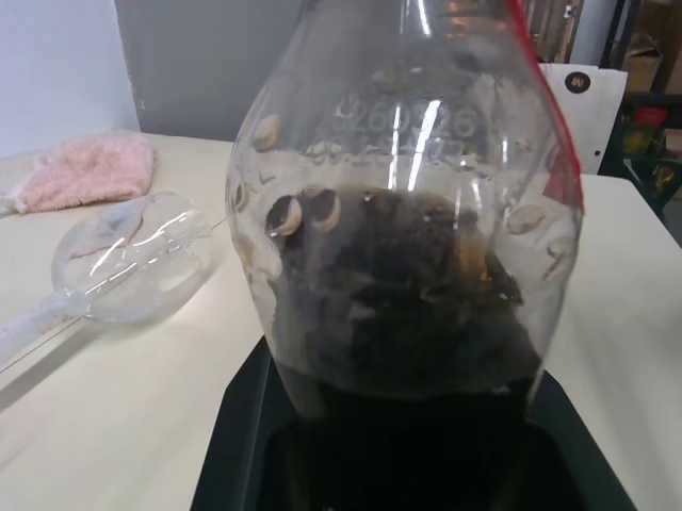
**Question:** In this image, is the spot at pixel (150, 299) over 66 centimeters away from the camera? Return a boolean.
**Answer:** false

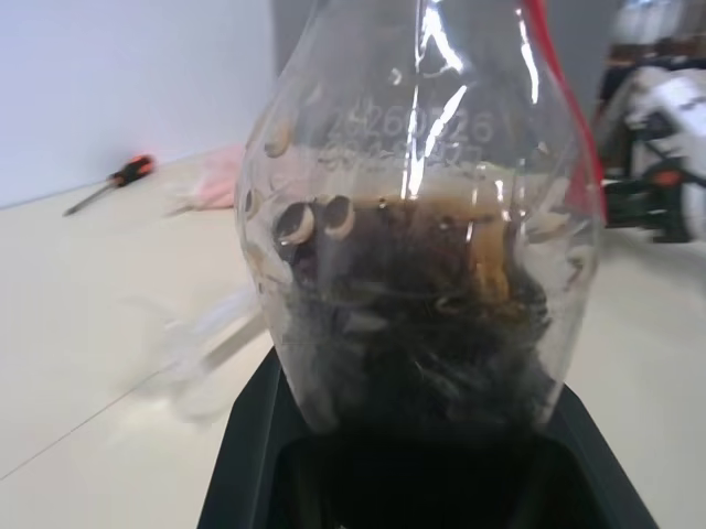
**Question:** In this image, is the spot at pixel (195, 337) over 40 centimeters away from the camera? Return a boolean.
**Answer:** false

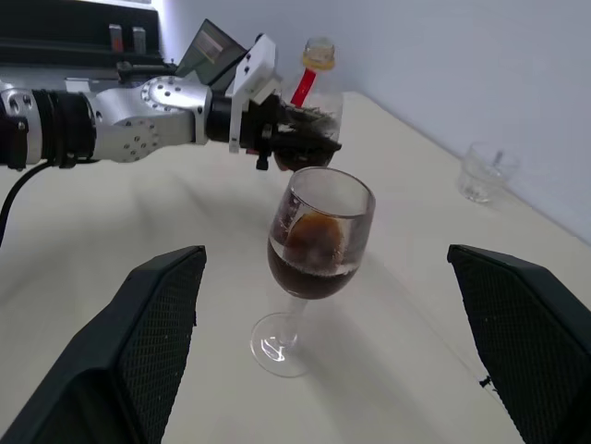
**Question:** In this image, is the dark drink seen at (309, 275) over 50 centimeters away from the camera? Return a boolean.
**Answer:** false

